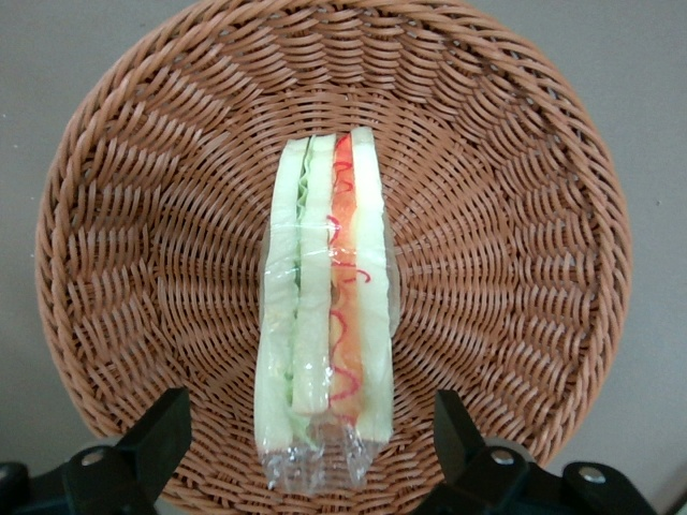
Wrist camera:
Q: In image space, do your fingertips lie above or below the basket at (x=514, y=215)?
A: below
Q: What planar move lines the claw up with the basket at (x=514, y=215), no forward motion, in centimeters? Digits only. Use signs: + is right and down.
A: [+11.0, -6.6]
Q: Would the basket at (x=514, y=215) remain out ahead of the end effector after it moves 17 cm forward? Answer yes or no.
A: no
